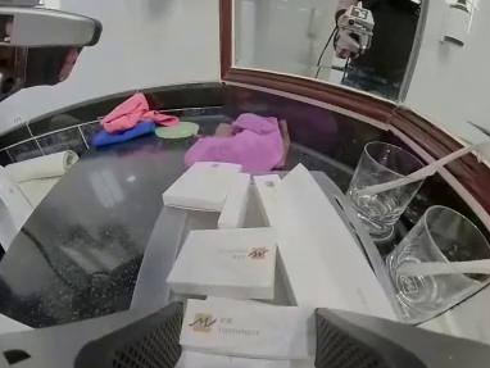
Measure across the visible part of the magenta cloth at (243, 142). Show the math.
Real span ≈ 14.0 cm
Endpoints: (203, 138), (283, 146)
Apparent span = √((283 - 203)² + (146 - 138)²) = 80 px
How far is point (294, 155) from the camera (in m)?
0.350
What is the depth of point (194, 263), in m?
0.130
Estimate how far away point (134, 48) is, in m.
0.349
